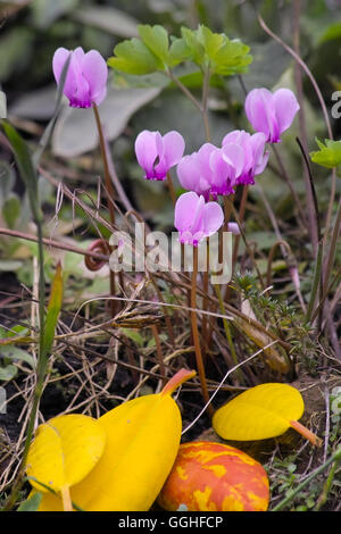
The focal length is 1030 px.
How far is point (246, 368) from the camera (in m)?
0.411
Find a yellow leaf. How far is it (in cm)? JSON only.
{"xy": [132, 455], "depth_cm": 35.2}
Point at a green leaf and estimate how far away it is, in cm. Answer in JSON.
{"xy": [84, 125], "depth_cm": 62.2}
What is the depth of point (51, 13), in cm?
73.0
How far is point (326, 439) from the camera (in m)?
0.360
